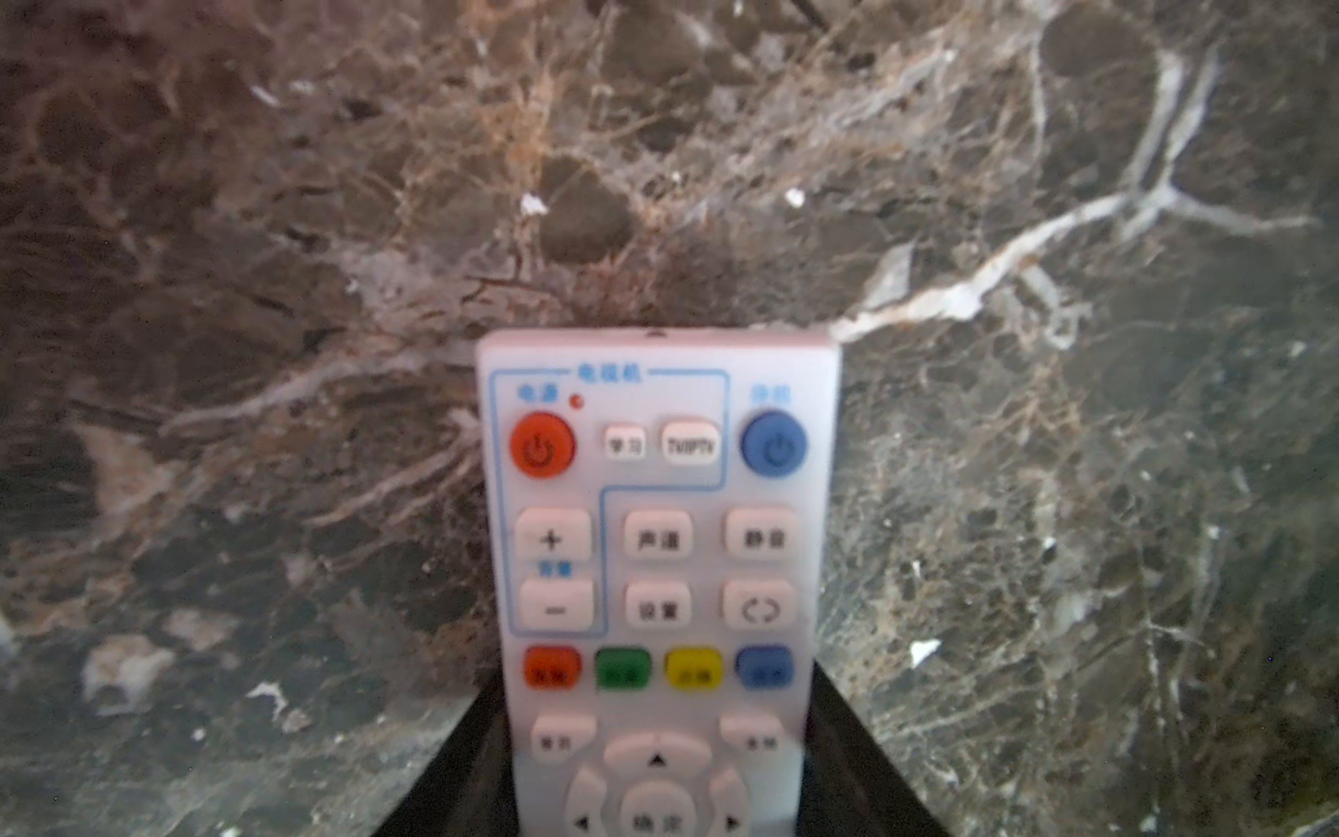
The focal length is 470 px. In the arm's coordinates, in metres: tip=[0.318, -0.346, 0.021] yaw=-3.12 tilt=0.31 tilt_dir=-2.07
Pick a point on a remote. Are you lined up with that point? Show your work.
Remote: pixel (660, 508)
Going straight down, the gripper lands at: (651, 675)
Offset right in the image ≈ -0.003 m
Offset up in the image ≈ 0.044 m
Image right, in the arm's axes = (cos(yaw), sin(yaw)) = (cos(-3.12), sin(-3.12)) = (-1.000, -0.022)
Image up, in the arm's axes = (-sin(yaw), cos(yaw)) = (0.022, -1.000)
Move = offset right × image right + offset up × image up = -0.003 × (-1.000, -0.022) + 0.044 × (0.022, -1.000) = (0.004, -0.044) m
New position = tip + move = (0.318, -0.346) + (0.004, -0.044) = (0.322, -0.390) m
Length of the move = √(0.004² + (-0.044)²) = 0.044 m
Lined up (within 0.02 m)? 0.044 ≥ 0.02, so no
